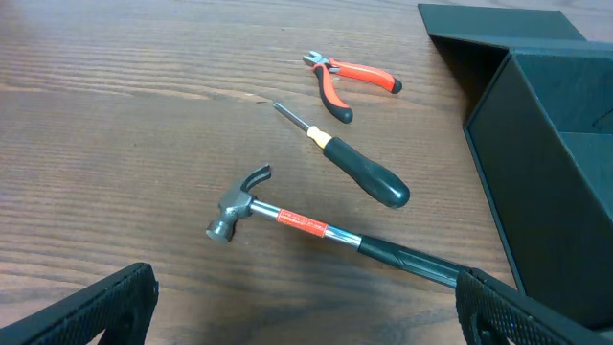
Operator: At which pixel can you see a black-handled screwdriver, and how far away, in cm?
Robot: <350, 160>, 24.4 centimeters
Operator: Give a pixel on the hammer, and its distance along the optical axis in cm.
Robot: <316, 228>, 21.1 centimeters
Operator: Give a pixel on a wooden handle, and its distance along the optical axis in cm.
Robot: no wooden handle in view
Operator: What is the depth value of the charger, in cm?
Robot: charger not found
